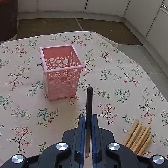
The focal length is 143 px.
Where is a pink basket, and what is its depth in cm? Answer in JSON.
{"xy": [61, 71], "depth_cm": 25.5}
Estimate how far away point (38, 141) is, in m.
0.252
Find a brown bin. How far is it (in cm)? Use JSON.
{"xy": [1, 16], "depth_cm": 67.0}
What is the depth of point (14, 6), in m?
0.695
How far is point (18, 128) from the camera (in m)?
0.258
